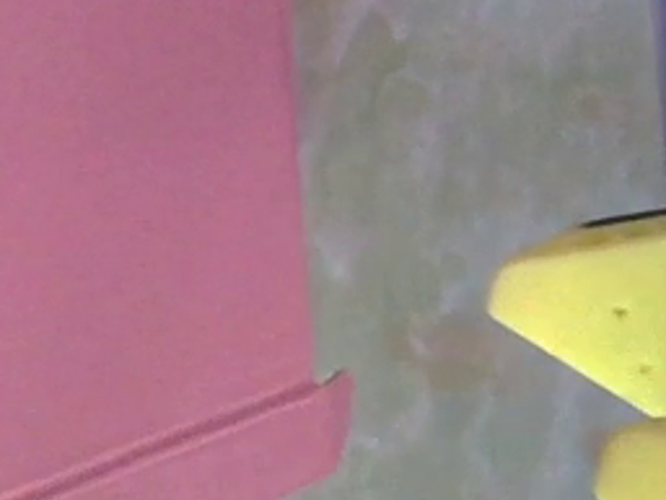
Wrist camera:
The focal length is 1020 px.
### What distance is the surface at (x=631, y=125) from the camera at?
It's 57.7 centimetres away.

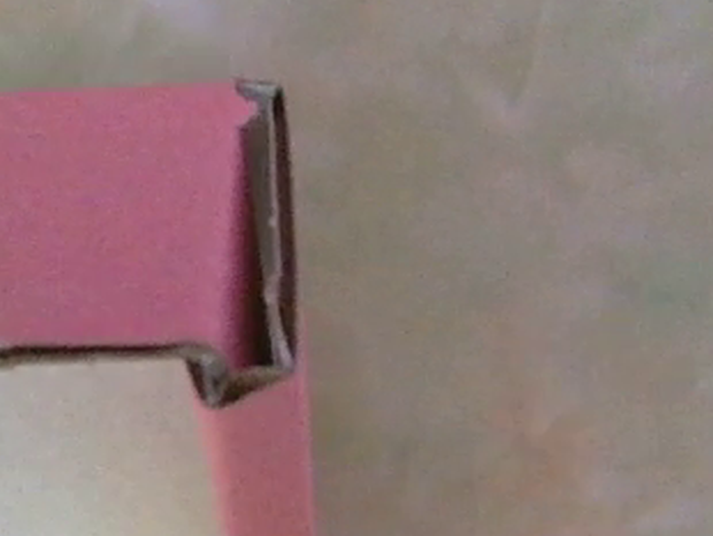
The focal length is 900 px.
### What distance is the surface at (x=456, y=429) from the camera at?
It's 15.8 centimetres away.

